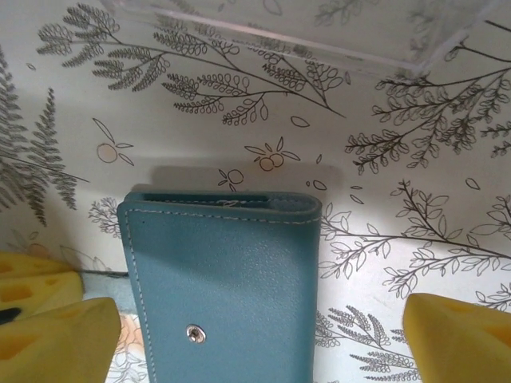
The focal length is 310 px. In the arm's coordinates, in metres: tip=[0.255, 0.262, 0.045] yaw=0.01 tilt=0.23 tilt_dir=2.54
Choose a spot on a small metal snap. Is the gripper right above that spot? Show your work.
Small metal snap: at (196, 334)
Where the gripper would land: (268, 284)
Error right in the image ≈ -0.029 m
Error up in the image ≈ -0.028 m
Image right, in the arm's axes = (cos(yaw), sin(yaw)) = (cos(0.01), sin(0.01)) = (1.000, 0.010)
Image up, in the arm's axes = (-sin(yaw), cos(yaw)) = (-0.010, 1.000)
Move = error right * image right + error up * image up = -0.029 * (1.000, 0.010) + (-0.028) * (-0.010, 1.000) = (-0.029, -0.028) m
New position = tip + move = (0.255, 0.262) + (-0.029, -0.028) = (0.226, 0.234) m
Length of the move = sqrt((-0.029)^2 + (-0.028)^2) = 0.040 m
Lined up (within 0.02 m)? 0.040 >= 0.02, so no
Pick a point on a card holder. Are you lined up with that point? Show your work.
Card holder: at (222, 263)
Where the gripper would land: (268, 284)
Error right in the image ≈ -0.016 m
Error up in the image ≈ 0.006 m
Image right, in the arm's axes = (cos(yaw), sin(yaw)) = (cos(0.01), sin(0.01)) = (1.000, 0.010)
Image up, in the arm's axes = (-sin(yaw), cos(yaw)) = (-0.010, 1.000)
Move = error right * image right + error up * image up = -0.016 * (1.000, 0.010) + 0.006 * (-0.010, 1.000) = (-0.016, 0.006) m
New position = tip + move = (0.255, 0.262) + (-0.016, 0.006) = (0.239, 0.268) m
Length of the move = sqrt((-0.016)^2 + 0.006^2) = 0.017 m
Lined up (within 0.02 m)? 0.017 < 0.02, so yes
